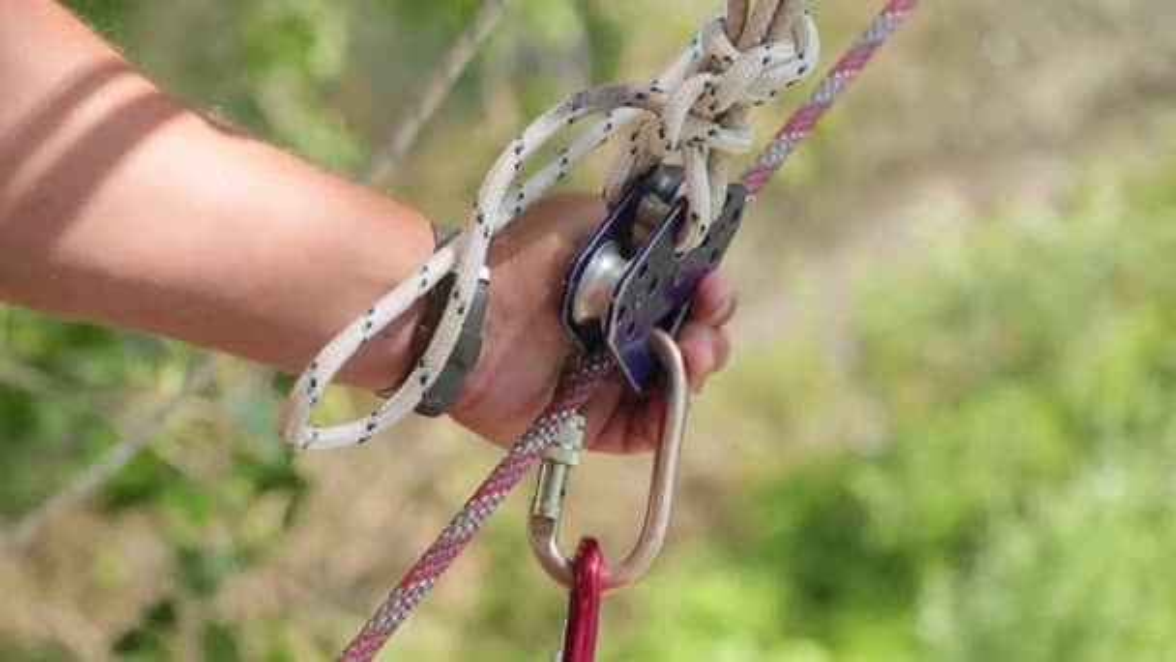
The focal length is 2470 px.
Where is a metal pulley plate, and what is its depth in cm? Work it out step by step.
Position in the image: (643, 271)
Edge pixels: (592, 351), (732, 184)
Span in the image = √((732 − 592)² + (351 − 184)²) = 218 px
True span ≈ 8.7 cm
Depth = focal length × true span / span in the image = 2470 × 8.7 / 218 = 98.6 cm
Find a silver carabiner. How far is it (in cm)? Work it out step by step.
Position in the image: (658, 481)
Edge pixels: (556, 579), (685, 364)
Span in the image = √((685 − 556)² + (579 − 364)²) = 251 px
True span ≈ 10.0 cm
Depth = focal length × true span / span in the image = 2470 × 10.0 / 251 = 98.4 cm
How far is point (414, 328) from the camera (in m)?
0.967
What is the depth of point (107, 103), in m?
0.896
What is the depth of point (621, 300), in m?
0.971
